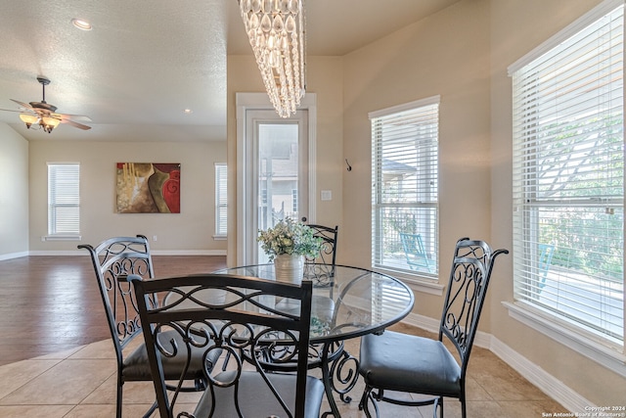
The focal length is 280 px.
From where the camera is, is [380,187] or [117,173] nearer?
[380,187]

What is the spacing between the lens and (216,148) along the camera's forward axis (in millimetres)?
6918

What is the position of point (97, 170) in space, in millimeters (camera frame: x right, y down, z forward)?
(-5150, -911, 6797)

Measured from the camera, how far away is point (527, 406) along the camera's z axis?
163 centimetres

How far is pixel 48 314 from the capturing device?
312 cm

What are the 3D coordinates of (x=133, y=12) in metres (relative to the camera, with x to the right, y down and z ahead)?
(-1.53, -1.67, 2.42)

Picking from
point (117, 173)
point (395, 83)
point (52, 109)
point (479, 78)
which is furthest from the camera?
point (117, 173)

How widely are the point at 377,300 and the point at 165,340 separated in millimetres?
1113

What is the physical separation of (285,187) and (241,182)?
19.4 inches

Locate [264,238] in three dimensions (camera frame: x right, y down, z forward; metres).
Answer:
(-0.27, 0.17, 1.61)

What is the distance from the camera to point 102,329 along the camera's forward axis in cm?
275

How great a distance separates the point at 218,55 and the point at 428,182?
2.64 meters

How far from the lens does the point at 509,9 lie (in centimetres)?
210

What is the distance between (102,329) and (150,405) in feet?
5.02

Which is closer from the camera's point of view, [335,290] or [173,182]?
[335,290]

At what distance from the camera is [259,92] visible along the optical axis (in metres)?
3.16

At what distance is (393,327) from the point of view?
2.77 metres

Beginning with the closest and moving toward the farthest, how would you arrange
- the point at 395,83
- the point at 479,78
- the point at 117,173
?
the point at 479,78 < the point at 395,83 < the point at 117,173

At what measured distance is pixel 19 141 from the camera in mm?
6496

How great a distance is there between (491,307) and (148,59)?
14.0 ft

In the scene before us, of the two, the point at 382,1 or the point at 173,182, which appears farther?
the point at 173,182

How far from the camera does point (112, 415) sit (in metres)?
1.59

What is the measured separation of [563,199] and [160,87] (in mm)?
4740
